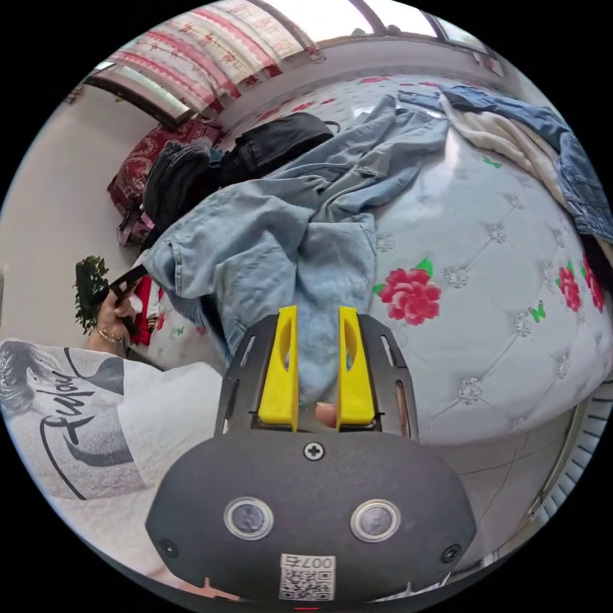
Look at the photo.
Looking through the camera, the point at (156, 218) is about 70.1 cm away.
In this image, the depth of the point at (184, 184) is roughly 61.5 cm.
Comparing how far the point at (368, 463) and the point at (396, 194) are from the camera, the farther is the point at (396, 194).
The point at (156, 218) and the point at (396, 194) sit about 110.6 cm from each other.
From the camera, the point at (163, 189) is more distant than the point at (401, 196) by 26.5 cm.
